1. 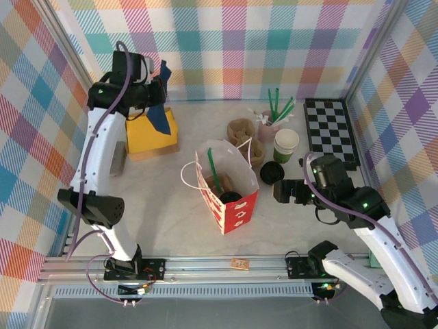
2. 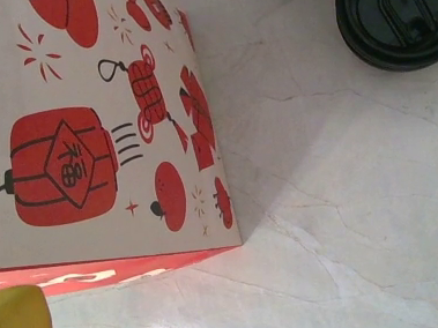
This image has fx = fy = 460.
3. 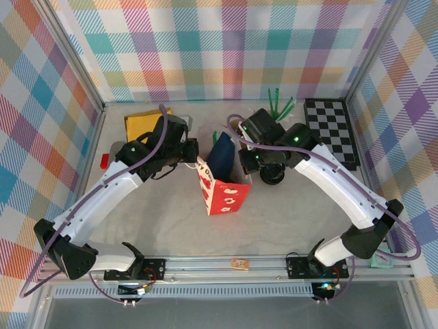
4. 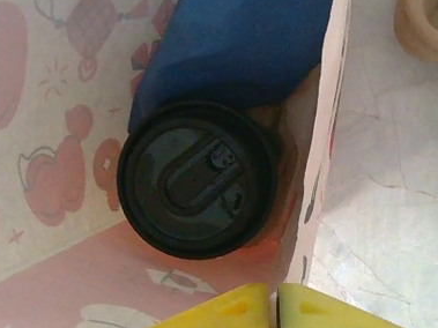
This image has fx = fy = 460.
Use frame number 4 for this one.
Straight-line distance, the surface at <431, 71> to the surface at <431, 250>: 137 mm.
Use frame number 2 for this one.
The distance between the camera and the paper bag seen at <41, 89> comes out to 172 mm.
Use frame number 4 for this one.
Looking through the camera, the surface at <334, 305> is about 78 mm away.
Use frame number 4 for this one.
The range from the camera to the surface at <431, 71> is 330 mm.
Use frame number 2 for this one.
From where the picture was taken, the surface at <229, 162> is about 362 mm away.
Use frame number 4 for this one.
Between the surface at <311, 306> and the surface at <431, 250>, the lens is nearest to the surface at <311, 306>.
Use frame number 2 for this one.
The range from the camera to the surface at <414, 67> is 280 mm.
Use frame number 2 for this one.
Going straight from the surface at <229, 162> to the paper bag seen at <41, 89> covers 205 mm.
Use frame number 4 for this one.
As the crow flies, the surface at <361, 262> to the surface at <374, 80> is 142 mm.
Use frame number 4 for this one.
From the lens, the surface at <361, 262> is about 346 mm away.
